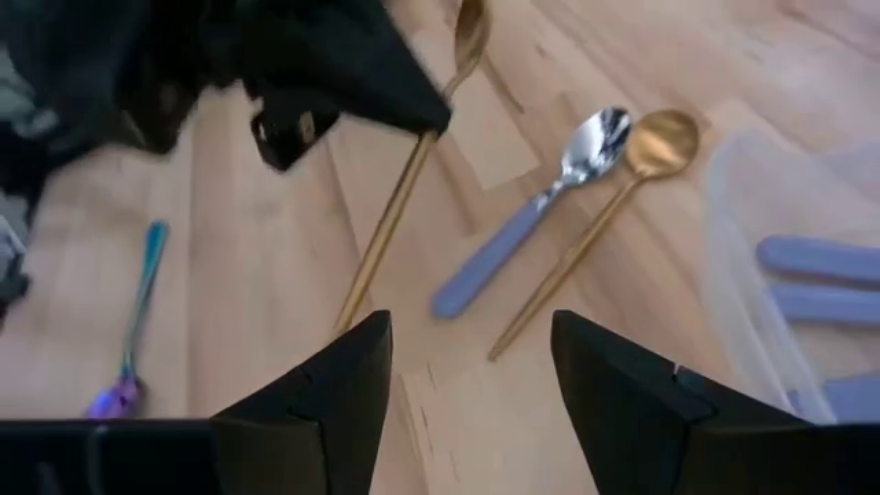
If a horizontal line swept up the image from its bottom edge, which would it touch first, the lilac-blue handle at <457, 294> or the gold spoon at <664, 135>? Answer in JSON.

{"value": "the lilac-blue handle"}

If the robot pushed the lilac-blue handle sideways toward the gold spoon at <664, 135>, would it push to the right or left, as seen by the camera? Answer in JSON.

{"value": "right"}

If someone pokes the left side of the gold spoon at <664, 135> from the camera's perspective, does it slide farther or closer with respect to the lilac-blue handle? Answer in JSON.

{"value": "farther"}

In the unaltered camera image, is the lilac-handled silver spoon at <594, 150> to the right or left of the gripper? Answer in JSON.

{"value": "right"}

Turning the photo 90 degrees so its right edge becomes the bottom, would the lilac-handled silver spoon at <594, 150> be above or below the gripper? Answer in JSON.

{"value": "below"}

